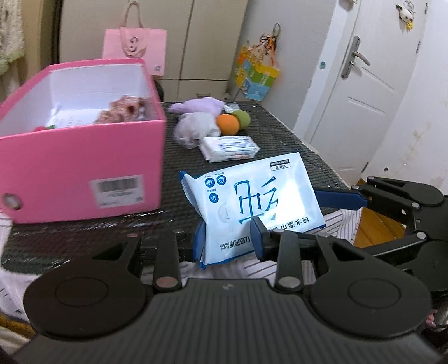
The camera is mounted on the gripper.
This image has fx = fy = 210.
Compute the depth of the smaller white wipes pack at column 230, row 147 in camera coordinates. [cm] I'd say 32.1 cm.
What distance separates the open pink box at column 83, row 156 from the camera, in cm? 14.0 cm.
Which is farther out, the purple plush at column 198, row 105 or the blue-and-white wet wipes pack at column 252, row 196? The purple plush is further away.
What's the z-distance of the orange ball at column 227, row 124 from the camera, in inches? Roughly 14.6 in from the viewpoint.
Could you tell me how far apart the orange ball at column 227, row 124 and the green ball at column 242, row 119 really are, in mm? About 38 mm, straight-line.
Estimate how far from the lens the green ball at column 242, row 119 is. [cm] Close to 39.3 cm.
